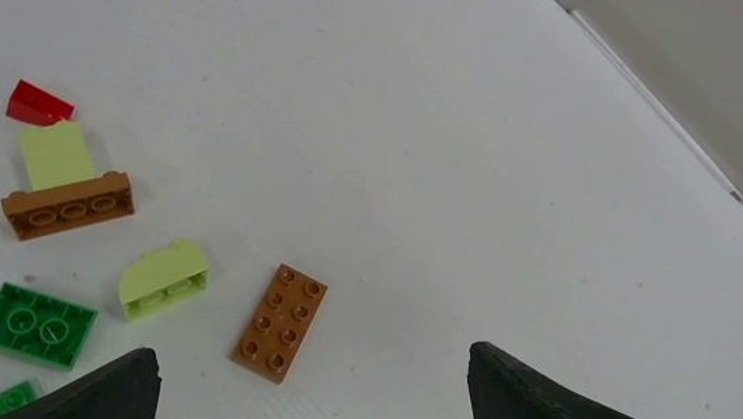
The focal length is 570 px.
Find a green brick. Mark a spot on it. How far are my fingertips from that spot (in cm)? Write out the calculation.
Where the fingertips would meet: pixel (313, 359), depth ≈ 14.9 cm
Green brick: pixel (30, 325), depth ≈ 28.4 cm
Forward = object depth − fingertip depth = 28.4 − 14.9 = 13.5 cm
Right of the fingertips ≈ -14.8 cm
Down from the fingertips ≈ 0.1 cm
Total distance = √(forward² + right² + down²) = √(13.5² + (-14.8)² + 0.1²) = 20.0 cm
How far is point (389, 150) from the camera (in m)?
0.395
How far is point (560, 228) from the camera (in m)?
0.407
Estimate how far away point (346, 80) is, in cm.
41.0
